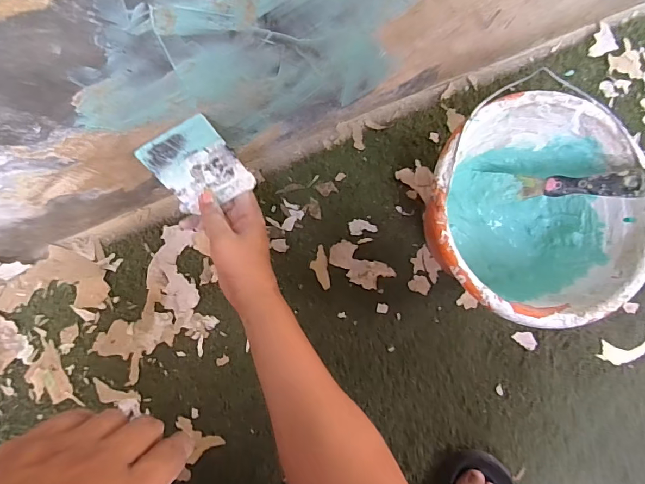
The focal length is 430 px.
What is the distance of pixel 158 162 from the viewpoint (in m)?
0.417

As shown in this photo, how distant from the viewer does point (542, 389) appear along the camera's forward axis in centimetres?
59.7

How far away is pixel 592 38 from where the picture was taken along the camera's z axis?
662mm

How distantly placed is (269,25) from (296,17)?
2.2 cm

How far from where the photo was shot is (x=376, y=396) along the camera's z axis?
1.871 ft

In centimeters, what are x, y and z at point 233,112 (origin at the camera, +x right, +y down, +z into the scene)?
(-8.9, -13.0, 42.6)

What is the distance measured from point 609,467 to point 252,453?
486mm

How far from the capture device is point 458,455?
1.848ft

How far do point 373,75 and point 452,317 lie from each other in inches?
12.99

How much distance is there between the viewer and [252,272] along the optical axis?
42.5 centimetres

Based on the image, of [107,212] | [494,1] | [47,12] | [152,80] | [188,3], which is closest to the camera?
[47,12]

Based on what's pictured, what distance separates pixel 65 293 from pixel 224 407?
25.5 centimetres

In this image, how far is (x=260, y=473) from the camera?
55.4 cm

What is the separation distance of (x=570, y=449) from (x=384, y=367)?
27.4 cm

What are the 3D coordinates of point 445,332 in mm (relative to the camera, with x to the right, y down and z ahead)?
(166, 123, 587)

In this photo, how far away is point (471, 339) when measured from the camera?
1.944ft

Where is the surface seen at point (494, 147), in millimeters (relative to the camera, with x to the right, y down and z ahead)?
(217, -120, 552)

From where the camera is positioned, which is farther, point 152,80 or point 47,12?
point 152,80

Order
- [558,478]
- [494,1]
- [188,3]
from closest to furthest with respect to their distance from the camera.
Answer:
[188,3]
[494,1]
[558,478]

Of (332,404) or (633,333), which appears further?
(633,333)

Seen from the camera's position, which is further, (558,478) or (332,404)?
(558,478)

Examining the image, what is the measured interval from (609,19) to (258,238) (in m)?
0.659

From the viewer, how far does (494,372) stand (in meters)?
0.594
